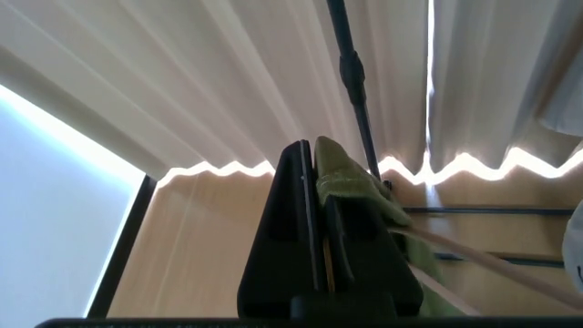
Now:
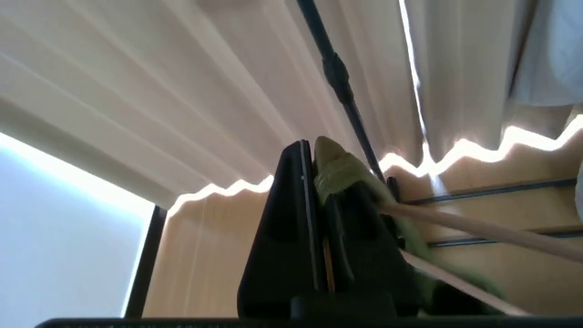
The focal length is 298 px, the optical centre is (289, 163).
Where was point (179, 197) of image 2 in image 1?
[171, 170]
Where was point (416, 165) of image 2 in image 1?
[414, 172]
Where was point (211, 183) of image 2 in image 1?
[205, 161]
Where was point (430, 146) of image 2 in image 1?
[431, 155]
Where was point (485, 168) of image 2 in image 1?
[482, 185]
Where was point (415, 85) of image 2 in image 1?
[428, 93]
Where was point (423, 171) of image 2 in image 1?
[419, 180]
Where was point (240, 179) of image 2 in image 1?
[235, 161]
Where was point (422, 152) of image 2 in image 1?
[422, 160]
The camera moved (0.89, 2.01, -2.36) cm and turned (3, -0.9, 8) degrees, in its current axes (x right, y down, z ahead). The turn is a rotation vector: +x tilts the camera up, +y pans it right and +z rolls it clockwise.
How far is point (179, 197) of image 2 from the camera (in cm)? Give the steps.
Match in image 1: (171, 170)
Lens distortion: small
Without the rotation = (171, 170) rotated by (-3, 0.9, -8) degrees = (179, 202)
Shift in y = 202 − 197 = 5 px, too small to triangulate
Estimated depth ≈ 163.5 cm
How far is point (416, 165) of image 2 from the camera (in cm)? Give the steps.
Match in image 1: (414, 172)
Lens distortion: small
Without the rotation = (414, 172) rotated by (-3, 0.9, -8) degrees = (421, 170)
Shift in x = 421 − 416 = 5 px, too small to triangulate
Estimated depth ≈ 119.1 cm
